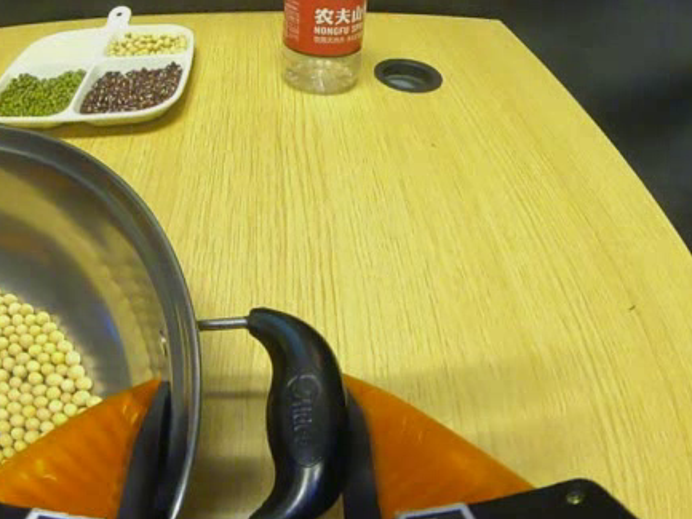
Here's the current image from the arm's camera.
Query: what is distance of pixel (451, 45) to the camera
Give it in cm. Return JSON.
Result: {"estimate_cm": 43}
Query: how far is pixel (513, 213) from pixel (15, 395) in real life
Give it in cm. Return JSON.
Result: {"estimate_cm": 27}
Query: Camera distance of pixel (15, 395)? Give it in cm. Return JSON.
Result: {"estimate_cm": 17}
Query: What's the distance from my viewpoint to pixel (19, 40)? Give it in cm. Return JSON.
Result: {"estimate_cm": 40}
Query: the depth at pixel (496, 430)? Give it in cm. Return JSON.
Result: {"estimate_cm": 20}
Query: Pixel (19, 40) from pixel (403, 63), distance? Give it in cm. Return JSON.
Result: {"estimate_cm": 39}
